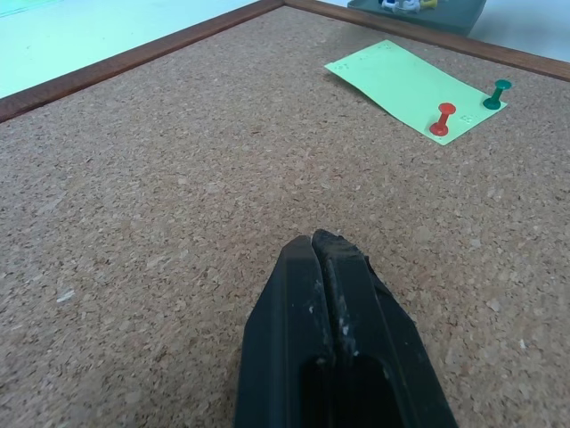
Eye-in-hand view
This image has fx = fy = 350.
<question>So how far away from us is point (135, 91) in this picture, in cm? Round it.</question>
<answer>18 cm</answer>
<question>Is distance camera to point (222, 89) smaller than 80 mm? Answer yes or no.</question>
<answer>no</answer>
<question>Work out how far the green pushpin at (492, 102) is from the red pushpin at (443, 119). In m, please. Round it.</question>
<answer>0.04 m</answer>
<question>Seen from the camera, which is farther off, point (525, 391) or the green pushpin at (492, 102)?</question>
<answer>the green pushpin at (492, 102)</answer>
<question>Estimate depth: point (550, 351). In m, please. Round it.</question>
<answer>0.09 m</answer>
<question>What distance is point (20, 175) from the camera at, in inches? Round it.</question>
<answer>5 in</answer>
